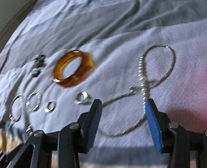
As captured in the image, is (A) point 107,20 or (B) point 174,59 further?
(A) point 107,20

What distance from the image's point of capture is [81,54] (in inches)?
8.51

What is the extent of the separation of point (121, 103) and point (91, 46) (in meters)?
0.130

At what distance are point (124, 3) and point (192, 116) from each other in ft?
1.003

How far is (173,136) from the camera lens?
0.064m

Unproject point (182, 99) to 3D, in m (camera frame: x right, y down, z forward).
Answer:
(0.088, 0.019, 0.122)

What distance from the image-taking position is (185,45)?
0.147 m

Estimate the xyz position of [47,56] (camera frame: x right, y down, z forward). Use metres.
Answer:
(-0.140, -0.062, 0.281)

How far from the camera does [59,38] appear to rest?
0.299 metres

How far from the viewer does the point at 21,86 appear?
0.276 metres

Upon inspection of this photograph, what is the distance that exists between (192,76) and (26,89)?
32.3cm

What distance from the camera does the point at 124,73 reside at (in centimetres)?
17.2

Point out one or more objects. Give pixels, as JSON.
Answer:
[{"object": "silver chain", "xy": [147, 79]}]

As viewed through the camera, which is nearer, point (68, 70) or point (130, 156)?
point (130, 156)

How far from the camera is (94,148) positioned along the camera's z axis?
0.138 meters

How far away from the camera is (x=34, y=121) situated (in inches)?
7.91

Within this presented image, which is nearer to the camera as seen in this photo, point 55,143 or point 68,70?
point 55,143

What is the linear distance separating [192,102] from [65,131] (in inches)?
5.18
